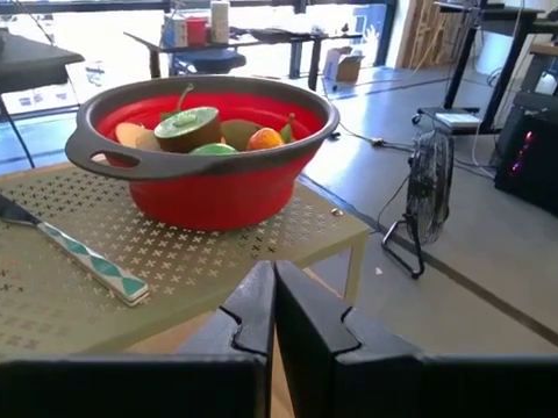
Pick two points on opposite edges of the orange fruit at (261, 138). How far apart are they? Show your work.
Actual size ≈ 2.1 cm
Edges: (249, 140), (280, 136)
Size in the image = √((280 − 249)² + (140 − 136)²) = 31 px
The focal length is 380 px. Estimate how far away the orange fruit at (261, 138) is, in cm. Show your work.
Distance from the camera = focal length × actual size / size in the image = 380 × 2.1 / 31 = 25.7 cm
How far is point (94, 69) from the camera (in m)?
3.300
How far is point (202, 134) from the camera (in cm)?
25.4
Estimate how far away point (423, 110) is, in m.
3.310
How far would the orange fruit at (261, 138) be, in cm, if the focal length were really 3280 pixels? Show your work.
Distance from the camera = focal length × actual size / size in the image = 3280 × 2.1 / 31 = 222.2 cm
